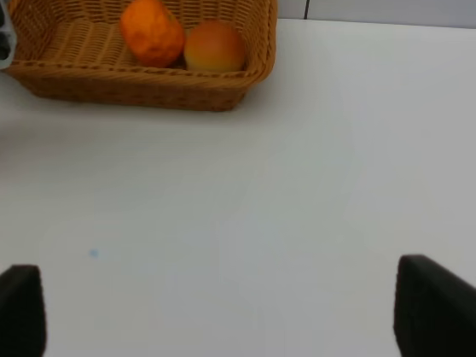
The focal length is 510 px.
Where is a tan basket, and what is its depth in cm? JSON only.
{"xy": [72, 55], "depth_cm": 60.1}
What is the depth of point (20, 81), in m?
0.527
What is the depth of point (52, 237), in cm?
44.2
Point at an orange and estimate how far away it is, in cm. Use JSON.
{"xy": [153, 32], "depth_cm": 52.6}
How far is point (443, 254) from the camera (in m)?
0.423
